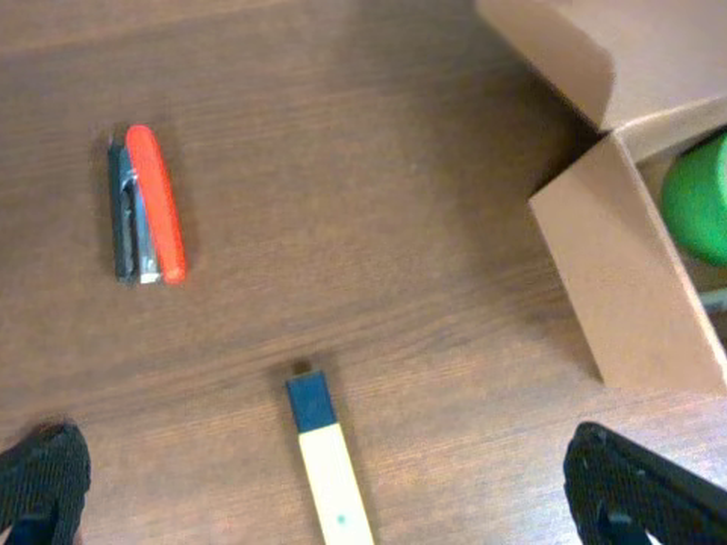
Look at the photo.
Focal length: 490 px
farther from camera: point (714, 500) than point (517, 226)? Return a boolean.
Answer:
False
I need the actual distance from point (665, 409) to point (517, 226), not the on-screen one.
Answer:
0.153 m
How far does the camera sit from point (665, 409)?
Answer:
0.331 m
How far apart are point (240, 498) and point (667, 351) in real space, point to point?
Answer:
0.256 m
So how far away from us is point (667, 351) in this picture?
Answer:
0.267 m
Using depth, how far is point (714, 500) from point (76, 223)?
Answer:
0.352 m
What's the camera's distance to point (552, 115)?
Answer:
0.363 m
